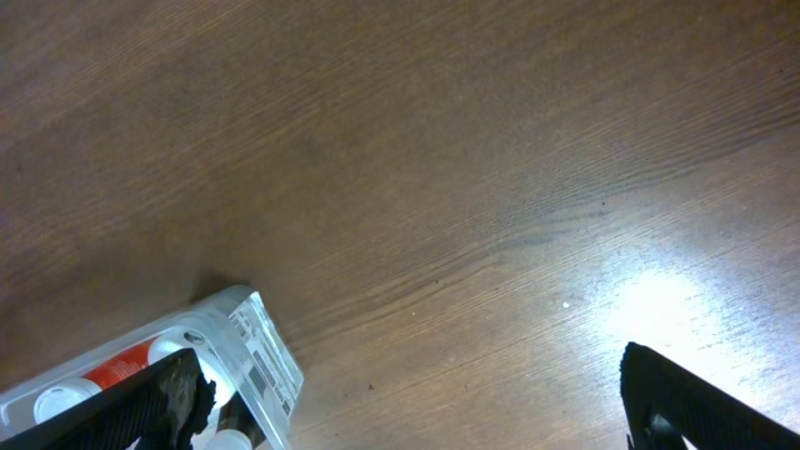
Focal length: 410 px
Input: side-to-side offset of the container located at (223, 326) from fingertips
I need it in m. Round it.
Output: left: 0.12 m
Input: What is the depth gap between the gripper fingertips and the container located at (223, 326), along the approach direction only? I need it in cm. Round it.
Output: approx. 15 cm
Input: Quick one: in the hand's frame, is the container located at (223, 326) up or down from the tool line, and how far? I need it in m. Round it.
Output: down: 0.11 m
